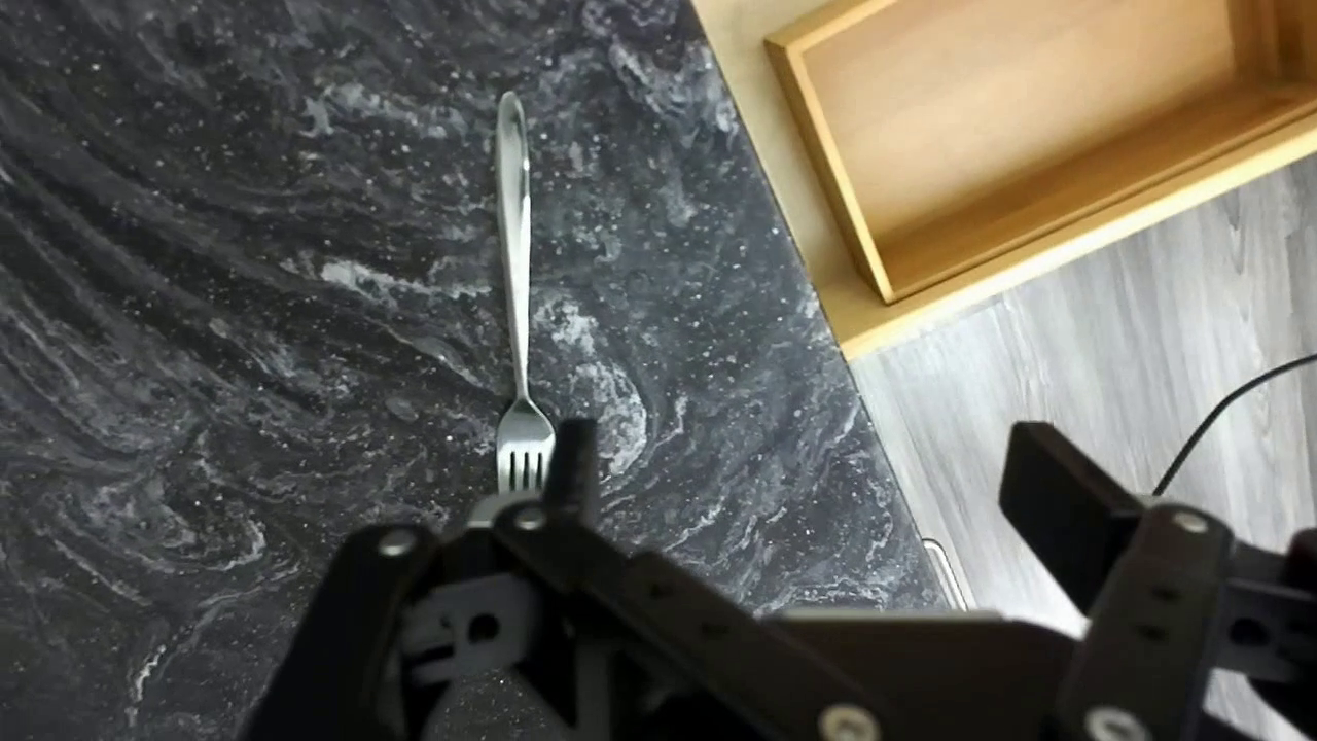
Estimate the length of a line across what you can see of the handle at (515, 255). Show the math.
Actual span ≈ 12.6 cm
Edges: (509, 92), (521, 398)
Span in the image = √((521 − 509)² + (398 − 92)²) = 306 px
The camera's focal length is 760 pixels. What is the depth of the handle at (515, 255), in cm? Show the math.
Depth = focal length × actual span ÷ span in the image = 760 × 12.6 ÷ 306 = 31.3 cm
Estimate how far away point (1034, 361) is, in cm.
136.0
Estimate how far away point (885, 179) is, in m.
0.452
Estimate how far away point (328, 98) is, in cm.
27.9
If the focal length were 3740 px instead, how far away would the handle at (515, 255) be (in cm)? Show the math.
Depth = focal length × actual span ÷ span in the image = 3740 × 12.6 ÷ 306 = 154.0 cm
